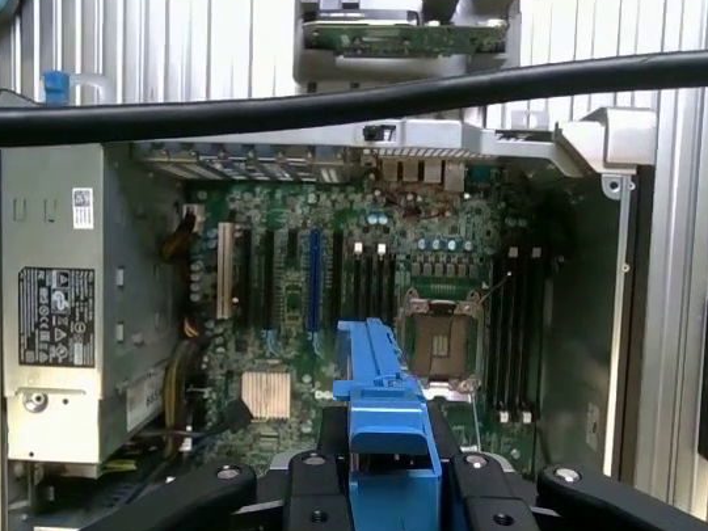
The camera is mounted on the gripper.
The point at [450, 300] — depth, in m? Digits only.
0.470
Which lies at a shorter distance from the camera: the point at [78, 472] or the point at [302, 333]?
point at [78, 472]
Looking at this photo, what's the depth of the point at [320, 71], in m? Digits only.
0.477
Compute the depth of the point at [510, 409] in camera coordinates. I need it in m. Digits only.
0.466
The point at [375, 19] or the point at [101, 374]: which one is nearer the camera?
point at [101, 374]
